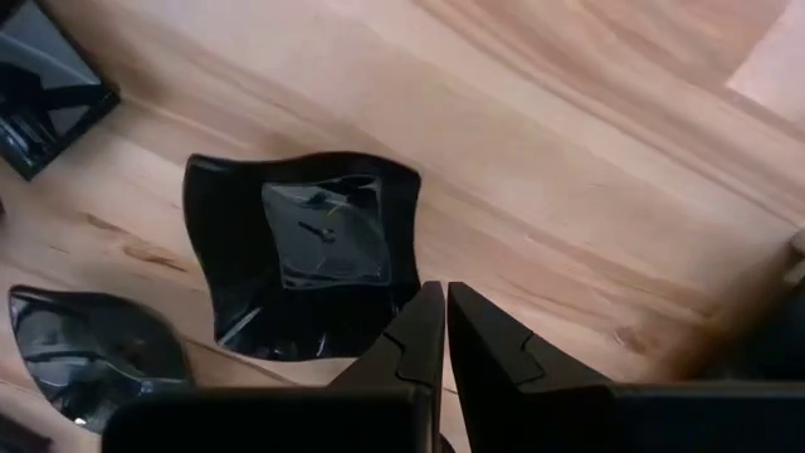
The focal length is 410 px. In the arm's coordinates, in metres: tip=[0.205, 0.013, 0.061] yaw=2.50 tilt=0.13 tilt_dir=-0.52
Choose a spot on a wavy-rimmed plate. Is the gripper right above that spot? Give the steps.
Wavy-rimmed plate: at (302, 257)
Spot straight below the gripper: (454, 207)
Error right in the image ≈ -0.066 m
Error up in the image ≈ -0.022 m
Image right, in the arm's axes = (cos(yaw), sin(yaw)) = (cos(2.50), sin(2.50)) = (-0.801, 0.598)
Image up, in the arm's axes = (-sin(yaw), cos(yaw)) = (-0.598, -0.801)
Move = error right · image right + error up · image up = -0.066 · (-0.801, 0.598) + (-0.022) · (-0.598, -0.801) = (0.066, -0.022) m
Goal = tip + move = (0.205, 0.013) + (0.066, -0.022) = (0.271, -0.009) m
Distance to move = √(0.066² + (-0.022)²) = 0.070 m
Lined up (within 0.02 m)? 0.070 ≥ 0.02, so no
